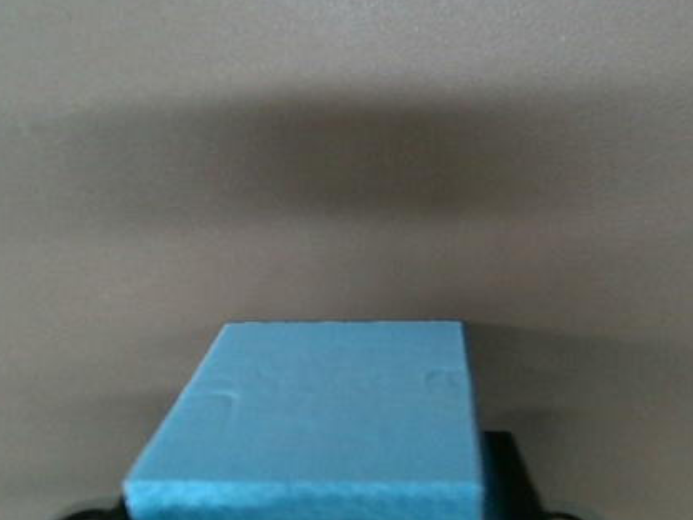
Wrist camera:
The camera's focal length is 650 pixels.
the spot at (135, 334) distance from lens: 7 inches
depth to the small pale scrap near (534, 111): Can't see any small pale scrap
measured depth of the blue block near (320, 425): 5 inches
